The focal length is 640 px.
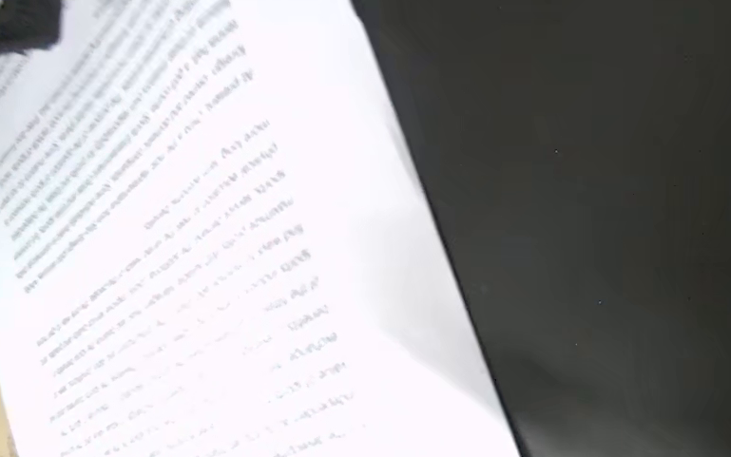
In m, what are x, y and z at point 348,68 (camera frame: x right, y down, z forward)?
(-0.003, -0.033, 0.147)

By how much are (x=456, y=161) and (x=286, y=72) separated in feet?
0.17

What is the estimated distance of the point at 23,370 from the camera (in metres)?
0.24

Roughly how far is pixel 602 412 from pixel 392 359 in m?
0.05

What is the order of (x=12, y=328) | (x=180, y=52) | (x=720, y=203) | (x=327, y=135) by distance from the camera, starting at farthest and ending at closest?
1. (x=12, y=328)
2. (x=180, y=52)
3. (x=327, y=135)
4. (x=720, y=203)

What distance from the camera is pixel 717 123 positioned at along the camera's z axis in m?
0.10

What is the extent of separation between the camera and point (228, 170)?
0.17 m

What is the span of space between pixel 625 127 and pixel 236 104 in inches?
3.82

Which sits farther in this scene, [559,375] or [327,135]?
[327,135]

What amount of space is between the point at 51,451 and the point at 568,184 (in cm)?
21.1

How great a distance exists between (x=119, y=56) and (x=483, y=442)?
14.7cm

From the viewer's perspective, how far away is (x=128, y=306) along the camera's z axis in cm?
20.1

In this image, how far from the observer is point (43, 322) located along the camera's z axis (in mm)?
234

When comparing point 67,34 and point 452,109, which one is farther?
point 67,34

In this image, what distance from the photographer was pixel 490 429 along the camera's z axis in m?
0.13

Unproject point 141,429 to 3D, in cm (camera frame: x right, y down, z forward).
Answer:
(-7.0, 6.0, 20.1)

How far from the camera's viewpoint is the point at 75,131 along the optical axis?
21.3 centimetres

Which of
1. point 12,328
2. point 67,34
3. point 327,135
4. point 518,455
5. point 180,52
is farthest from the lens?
point 12,328

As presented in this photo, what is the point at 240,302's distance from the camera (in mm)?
171

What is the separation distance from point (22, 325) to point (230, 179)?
125mm

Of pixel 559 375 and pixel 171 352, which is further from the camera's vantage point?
pixel 171 352

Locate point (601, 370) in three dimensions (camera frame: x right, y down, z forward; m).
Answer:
(0.044, 0.025, 0.115)

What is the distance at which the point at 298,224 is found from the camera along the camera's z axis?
0.16 meters
